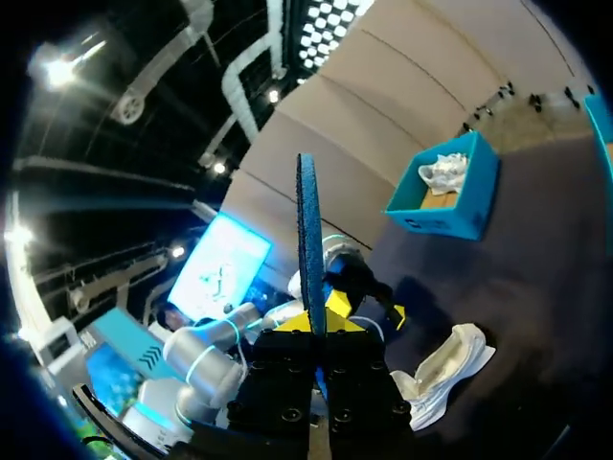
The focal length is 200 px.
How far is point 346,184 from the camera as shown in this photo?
186.0cm

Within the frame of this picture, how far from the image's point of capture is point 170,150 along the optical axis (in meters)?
3.693

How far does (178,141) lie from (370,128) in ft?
15.266

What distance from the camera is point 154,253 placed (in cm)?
448.1

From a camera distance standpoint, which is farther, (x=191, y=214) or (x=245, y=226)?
(x=191, y=214)

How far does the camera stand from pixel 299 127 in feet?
5.549

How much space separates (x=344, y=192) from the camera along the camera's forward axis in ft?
6.187

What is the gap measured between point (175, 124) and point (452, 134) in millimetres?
5327

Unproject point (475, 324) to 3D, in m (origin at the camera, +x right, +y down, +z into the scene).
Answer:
(0.344, 0.196, 0.316)

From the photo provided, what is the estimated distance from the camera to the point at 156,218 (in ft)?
14.032

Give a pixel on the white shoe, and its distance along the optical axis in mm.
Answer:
[445, 369], 294 mm

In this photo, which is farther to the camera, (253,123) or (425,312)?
(253,123)

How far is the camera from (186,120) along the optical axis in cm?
349.4

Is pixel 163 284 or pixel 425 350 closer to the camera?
pixel 425 350

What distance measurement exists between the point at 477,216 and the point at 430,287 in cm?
24.6

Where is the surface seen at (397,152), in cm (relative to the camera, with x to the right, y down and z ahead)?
(81.1, -87.5, 189.2)

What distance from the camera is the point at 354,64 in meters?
1.583

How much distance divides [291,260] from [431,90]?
97.11 inches
